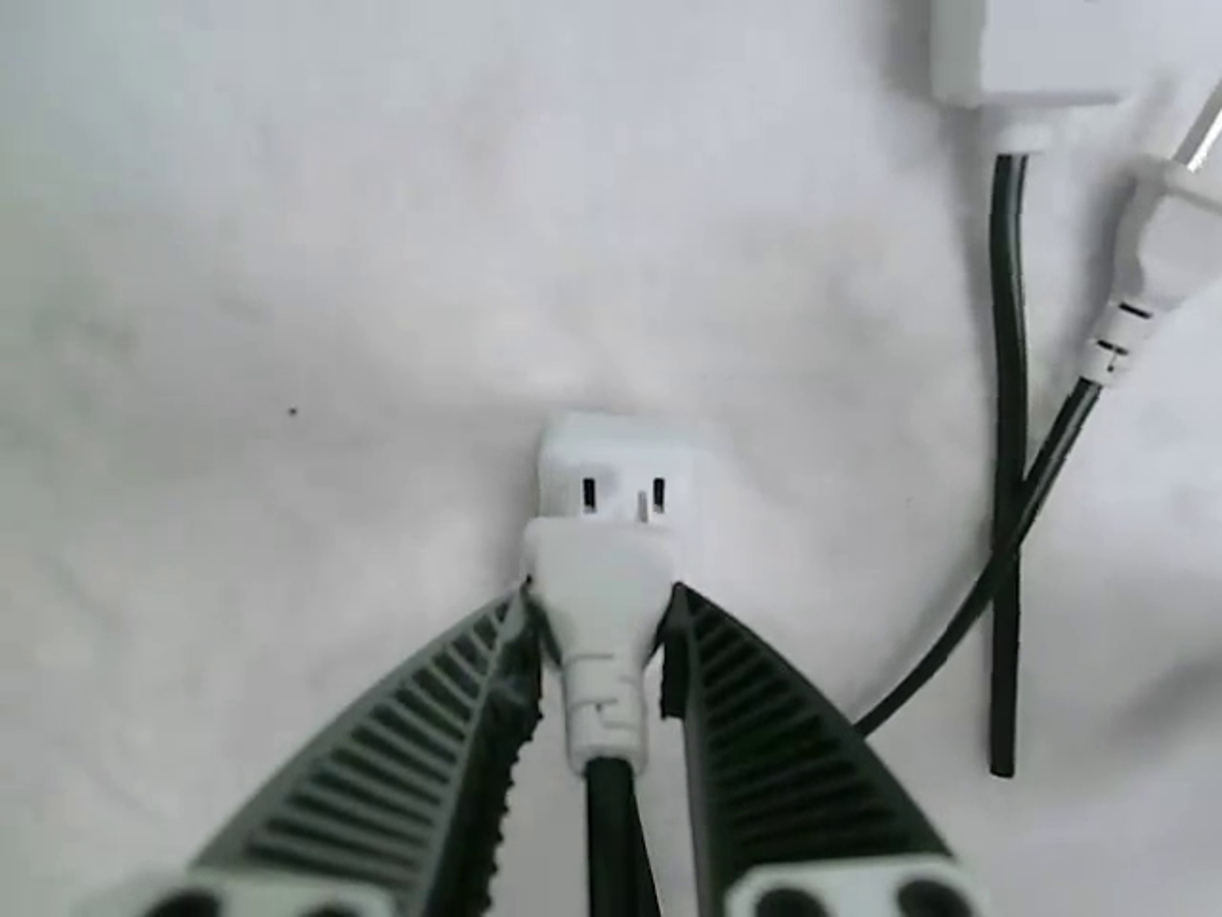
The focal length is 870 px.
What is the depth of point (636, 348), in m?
0.16
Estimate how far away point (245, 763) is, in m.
0.20
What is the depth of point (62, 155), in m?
0.14
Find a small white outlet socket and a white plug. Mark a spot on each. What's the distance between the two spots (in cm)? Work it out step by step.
Small white outlet socket: pixel (608, 469), depth ≈ 15.5 cm
White plug: pixel (1169, 243), depth ≈ 14.2 cm
Gap in the image plane ≈ 9.9 cm
Depth gap = 15.5 - 14.2 = 1.3 cm
Total distance = √(gap in the image plane² + depth gap²) = √(9.9² + 1.3²) = 10.0 cm
